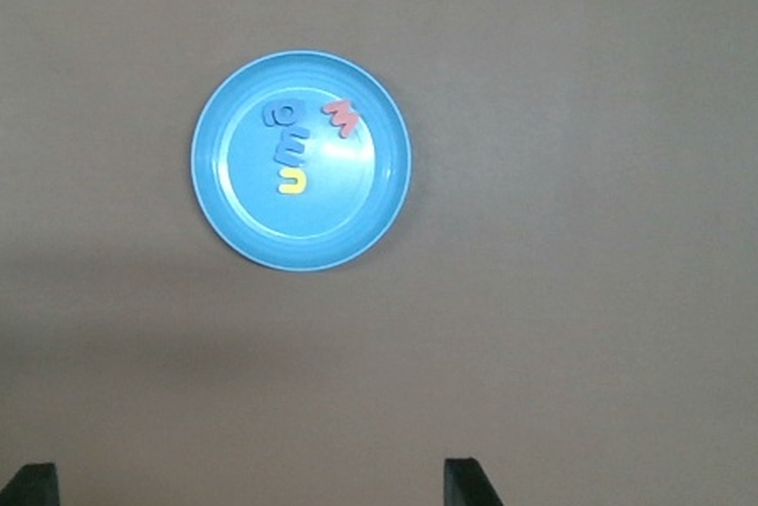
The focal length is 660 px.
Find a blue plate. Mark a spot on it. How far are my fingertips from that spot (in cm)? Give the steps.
Where the fingertips would meet: pixel (253, 469), depth ≈ 16.4 cm
Blue plate: pixel (302, 159), depth ≈ 60.6 cm
Ahead = object depth - fingertip depth = 60.6 - 16.4 = 44.2 cm
Right of the fingertips ≈ 1.6 cm
Down from the fingertips ≈ -12.6 cm
Total distance = √(ahead² + right² + down²) = √(44.2² + 1.6² + (-12.6)²) = 46.0 cm
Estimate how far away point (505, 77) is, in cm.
60.4
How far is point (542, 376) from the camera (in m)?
0.618
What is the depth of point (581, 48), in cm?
60.1
